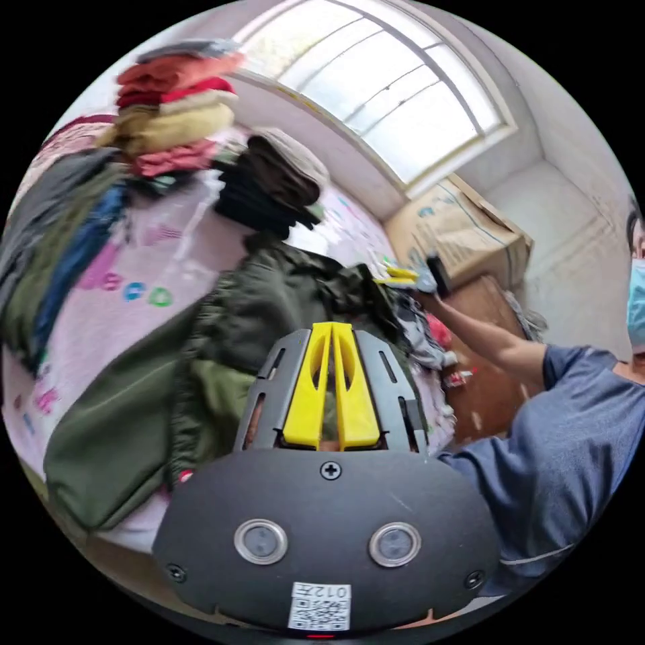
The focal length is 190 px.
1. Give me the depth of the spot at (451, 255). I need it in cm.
131.9
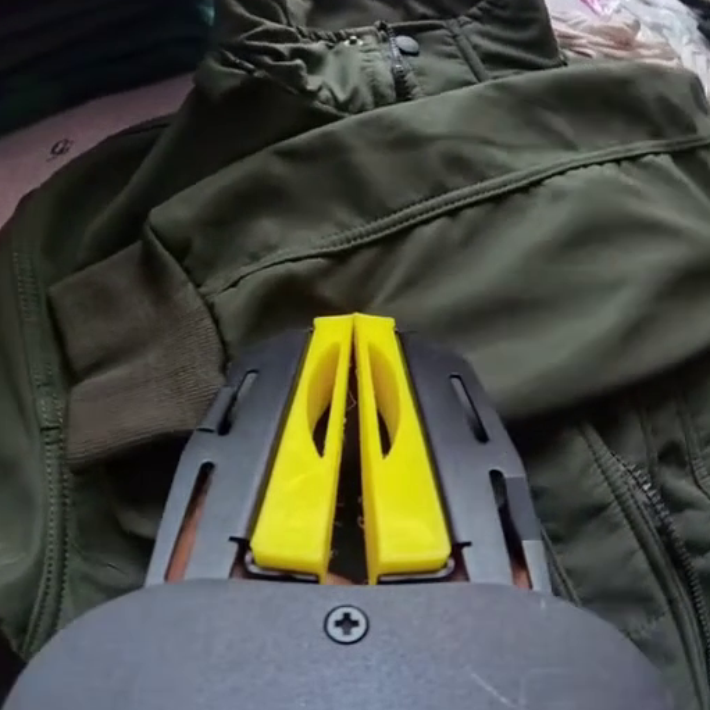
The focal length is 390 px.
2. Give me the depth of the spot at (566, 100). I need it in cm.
23.0
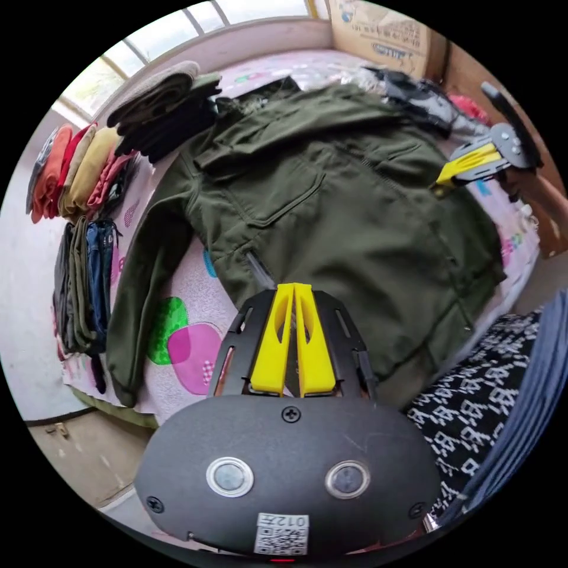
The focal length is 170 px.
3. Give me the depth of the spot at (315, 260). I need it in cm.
25.7
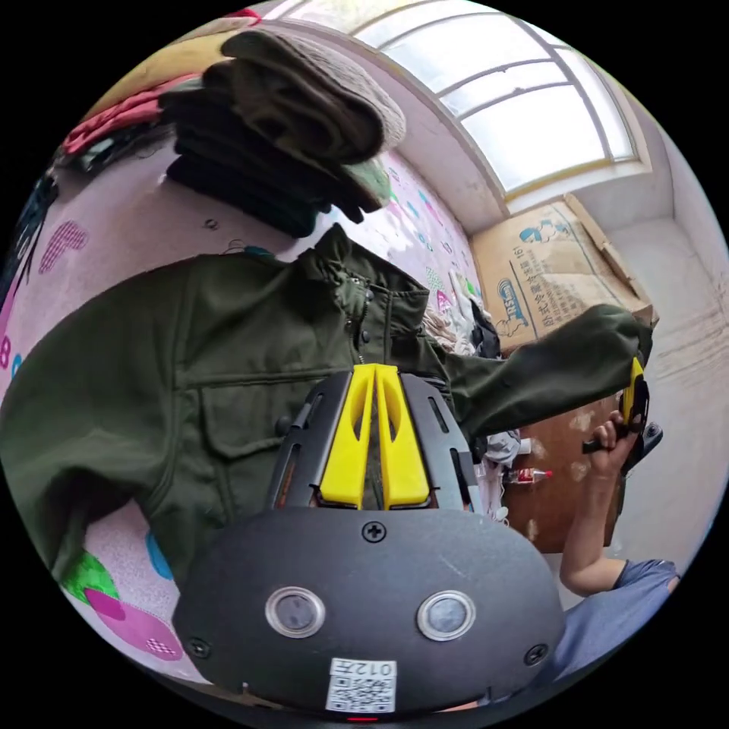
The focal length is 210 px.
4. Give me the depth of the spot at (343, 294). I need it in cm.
35.2
